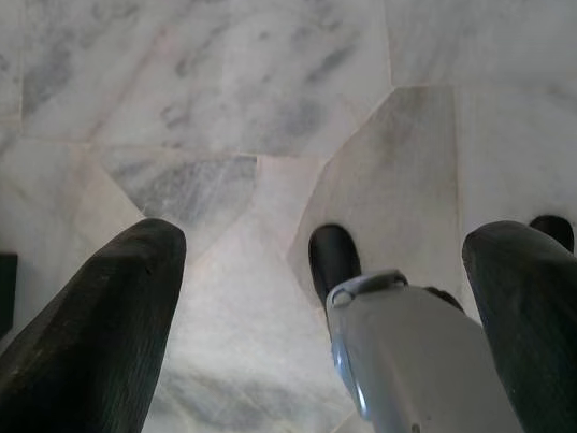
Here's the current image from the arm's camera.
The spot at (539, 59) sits 600 millimetres from the camera.
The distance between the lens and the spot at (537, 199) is 610 millimetres.
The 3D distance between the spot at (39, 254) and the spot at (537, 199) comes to 759 millimetres.
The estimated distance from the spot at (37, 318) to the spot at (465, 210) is 627 millimetres.
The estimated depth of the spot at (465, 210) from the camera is 617 millimetres.
